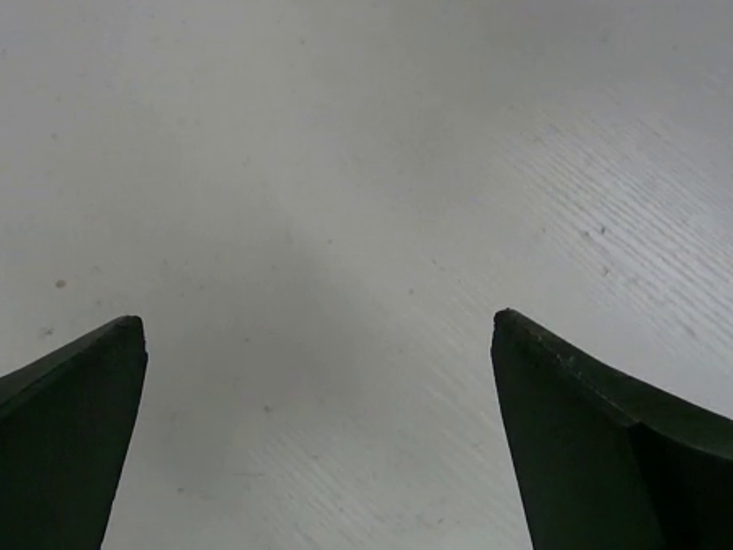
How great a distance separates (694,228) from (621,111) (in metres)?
0.06

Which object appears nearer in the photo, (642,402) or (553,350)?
(642,402)

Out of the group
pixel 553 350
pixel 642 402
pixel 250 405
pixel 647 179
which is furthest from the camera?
pixel 250 405

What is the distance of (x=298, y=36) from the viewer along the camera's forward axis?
0.31 metres

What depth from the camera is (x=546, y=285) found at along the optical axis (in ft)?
0.96

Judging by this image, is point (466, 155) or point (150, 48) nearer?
point (466, 155)

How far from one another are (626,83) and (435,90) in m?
0.08

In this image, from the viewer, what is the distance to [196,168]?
12.53 inches

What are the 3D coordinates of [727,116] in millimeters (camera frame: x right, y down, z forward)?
(156, -69, 279)

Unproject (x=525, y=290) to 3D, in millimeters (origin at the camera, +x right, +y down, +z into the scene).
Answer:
(72, 7, 295)

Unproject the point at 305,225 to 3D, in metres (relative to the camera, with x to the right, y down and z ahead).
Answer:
(-0.030, -0.024, 0.310)

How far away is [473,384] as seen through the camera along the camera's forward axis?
300mm

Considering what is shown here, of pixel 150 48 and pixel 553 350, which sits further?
pixel 150 48

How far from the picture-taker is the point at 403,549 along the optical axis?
0.31 metres

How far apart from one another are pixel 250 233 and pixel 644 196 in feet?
0.60

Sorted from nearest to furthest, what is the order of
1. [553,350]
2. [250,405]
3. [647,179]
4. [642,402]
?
[642,402] → [553,350] → [647,179] → [250,405]

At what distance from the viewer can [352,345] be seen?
308 mm

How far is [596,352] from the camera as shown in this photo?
0.29m

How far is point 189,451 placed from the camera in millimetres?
323

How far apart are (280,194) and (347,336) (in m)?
0.08

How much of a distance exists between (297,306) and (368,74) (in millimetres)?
117

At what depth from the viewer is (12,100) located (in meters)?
0.33

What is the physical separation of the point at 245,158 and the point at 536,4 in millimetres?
155
